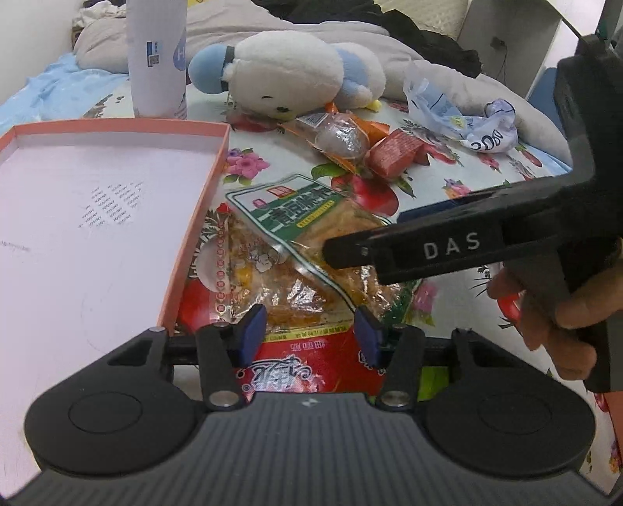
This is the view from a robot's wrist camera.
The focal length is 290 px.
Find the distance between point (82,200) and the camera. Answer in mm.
That's 189 mm.
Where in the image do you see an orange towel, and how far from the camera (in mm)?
I don't see the orange towel anywhere in the frame.
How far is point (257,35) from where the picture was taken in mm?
Depth: 259 mm.
